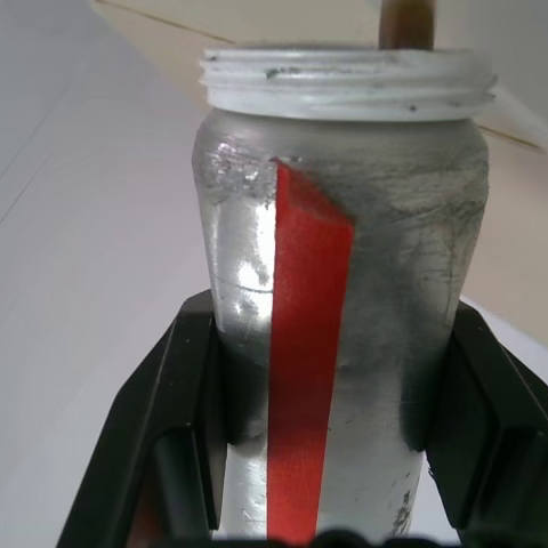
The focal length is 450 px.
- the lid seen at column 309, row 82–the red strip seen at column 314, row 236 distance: 1.9 cm
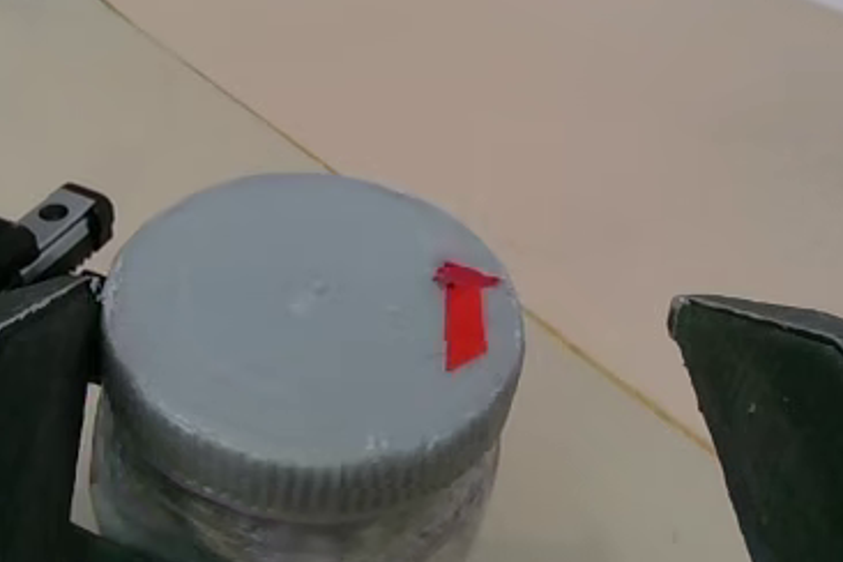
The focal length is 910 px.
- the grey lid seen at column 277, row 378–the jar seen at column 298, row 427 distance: 0.7 cm
